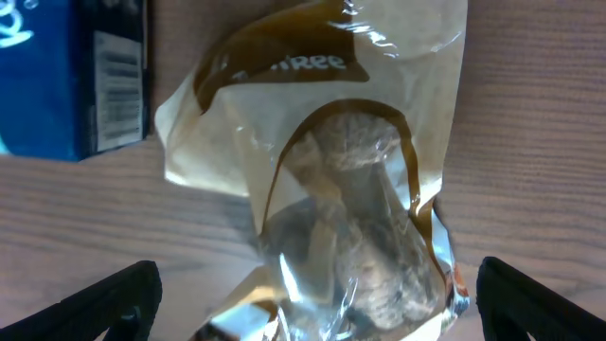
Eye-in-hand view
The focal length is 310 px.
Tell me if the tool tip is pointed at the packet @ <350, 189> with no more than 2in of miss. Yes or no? Yes
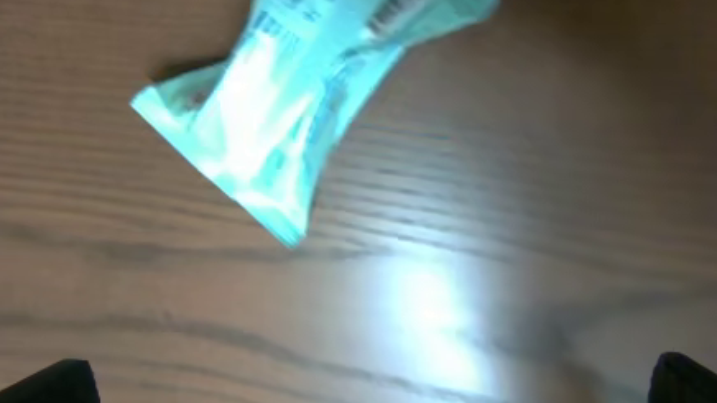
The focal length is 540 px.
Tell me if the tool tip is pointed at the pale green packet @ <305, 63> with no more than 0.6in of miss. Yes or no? No
